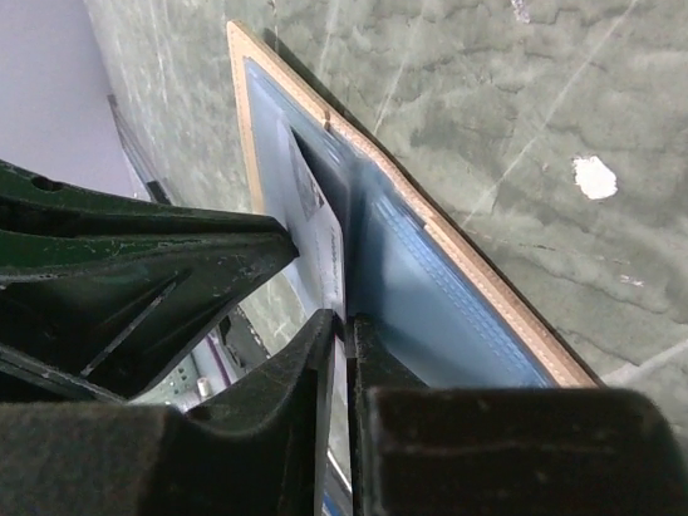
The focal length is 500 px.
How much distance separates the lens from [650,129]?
0.065 metres

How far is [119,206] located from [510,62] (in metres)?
0.135

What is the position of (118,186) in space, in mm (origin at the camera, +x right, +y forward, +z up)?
(-321, 713, 102)

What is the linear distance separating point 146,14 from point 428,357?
29.1 centimetres

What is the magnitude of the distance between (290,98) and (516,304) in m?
0.086

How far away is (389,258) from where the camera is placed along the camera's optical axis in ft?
0.416

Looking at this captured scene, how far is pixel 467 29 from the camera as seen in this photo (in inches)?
3.45

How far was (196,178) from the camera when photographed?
0.347 meters

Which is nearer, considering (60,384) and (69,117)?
(60,384)

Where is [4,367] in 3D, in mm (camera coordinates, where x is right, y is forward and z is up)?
(-101, 149, -33)

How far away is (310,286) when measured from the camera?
0.604 feet

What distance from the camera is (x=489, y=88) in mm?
88

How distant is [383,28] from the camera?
0.108 m

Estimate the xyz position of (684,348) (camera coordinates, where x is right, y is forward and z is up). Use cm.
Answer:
(5.1, 7.1, -1.4)

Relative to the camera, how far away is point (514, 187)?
0.298ft

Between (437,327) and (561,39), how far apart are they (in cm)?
6.8

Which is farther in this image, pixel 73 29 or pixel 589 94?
pixel 73 29

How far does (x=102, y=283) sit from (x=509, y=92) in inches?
5.29

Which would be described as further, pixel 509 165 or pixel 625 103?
pixel 509 165

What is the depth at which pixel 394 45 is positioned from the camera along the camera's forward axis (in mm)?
107

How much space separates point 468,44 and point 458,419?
76 mm

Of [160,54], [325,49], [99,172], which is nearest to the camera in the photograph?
[325,49]

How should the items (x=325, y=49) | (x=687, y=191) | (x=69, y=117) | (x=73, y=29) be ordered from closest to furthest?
1. (x=687, y=191)
2. (x=325, y=49)
3. (x=73, y=29)
4. (x=69, y=117)
